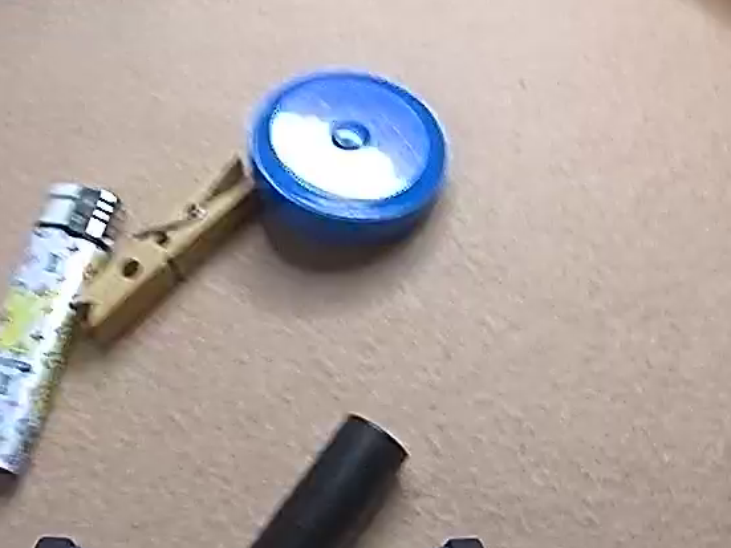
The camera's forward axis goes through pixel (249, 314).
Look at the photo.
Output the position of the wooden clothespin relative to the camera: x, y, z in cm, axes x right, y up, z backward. (-2.6, 2.2, -20.3)
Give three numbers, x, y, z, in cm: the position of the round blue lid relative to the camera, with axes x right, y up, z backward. (2.2, 4.8, -19.7)
